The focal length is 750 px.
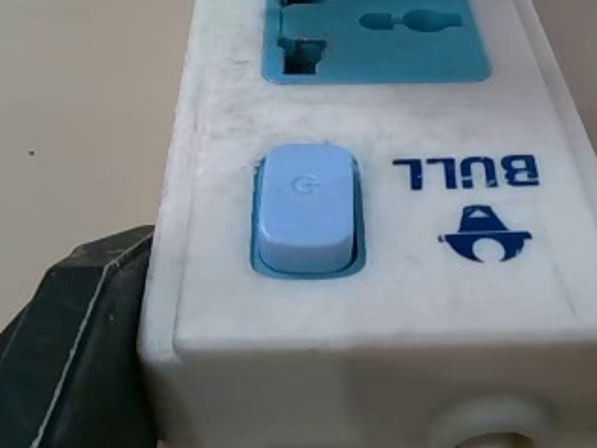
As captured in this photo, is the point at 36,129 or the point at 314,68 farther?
the point at 36,129

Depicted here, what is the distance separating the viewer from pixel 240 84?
0.100 metres

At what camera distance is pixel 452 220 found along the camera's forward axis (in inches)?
3.27

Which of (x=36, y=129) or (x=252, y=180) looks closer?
(x=252, y=180)

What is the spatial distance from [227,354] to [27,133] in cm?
9.7

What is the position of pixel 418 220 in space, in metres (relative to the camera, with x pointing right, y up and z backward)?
(0.013, 0.000, -0.083)

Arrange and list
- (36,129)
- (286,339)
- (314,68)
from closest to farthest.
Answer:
(286,339) → (314,68) → (36,129)

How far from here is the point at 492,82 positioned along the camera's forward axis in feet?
0.321

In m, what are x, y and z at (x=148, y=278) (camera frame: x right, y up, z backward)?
(-0.016, -0.006, -0.080)

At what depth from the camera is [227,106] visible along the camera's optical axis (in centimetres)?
9.7

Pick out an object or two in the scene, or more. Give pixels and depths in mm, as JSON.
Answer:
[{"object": "blue switch", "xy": [303, 212], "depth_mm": 79}]

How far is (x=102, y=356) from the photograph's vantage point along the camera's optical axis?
0.226ft

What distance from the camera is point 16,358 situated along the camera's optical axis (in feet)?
0.219

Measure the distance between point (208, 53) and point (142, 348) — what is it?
0.049m

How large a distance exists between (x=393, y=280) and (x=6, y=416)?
0.038 meters

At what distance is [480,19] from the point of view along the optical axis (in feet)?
0.357

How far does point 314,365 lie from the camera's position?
0.074m

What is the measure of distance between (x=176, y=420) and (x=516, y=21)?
0.074m
